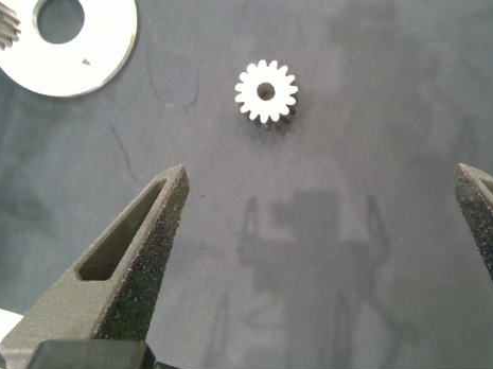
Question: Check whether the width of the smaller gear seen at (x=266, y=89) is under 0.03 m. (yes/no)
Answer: No.

